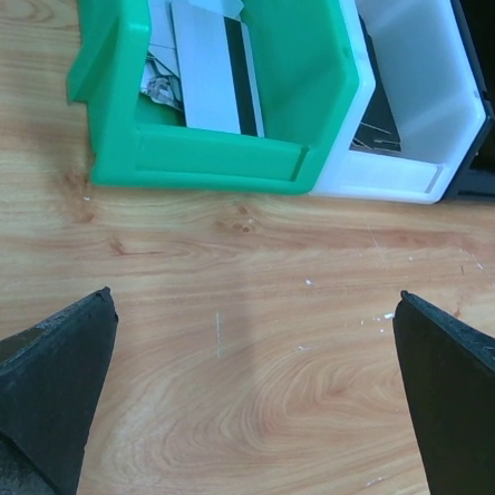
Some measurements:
the green bin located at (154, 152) lateral offset from jaws ... Left 1.7 inches.
the green bin forward offset from fingertips along the gripper's axis ... 3.2 inches.
